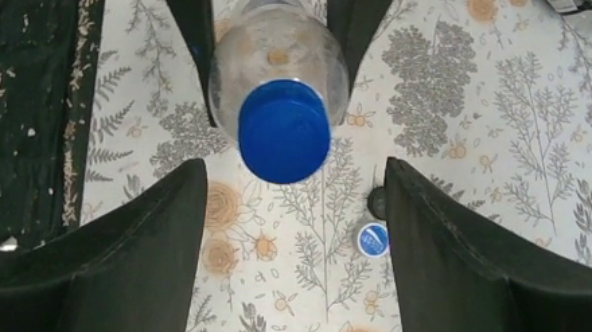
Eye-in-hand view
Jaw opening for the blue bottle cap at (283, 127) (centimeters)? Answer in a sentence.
In reality, the blue bottle cap at (283, 127) is 2.8 cm wide.
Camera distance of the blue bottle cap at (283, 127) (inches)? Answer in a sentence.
In this image, the depth of the blue bottle cap at (283, 127) is roughly 6.5 in.
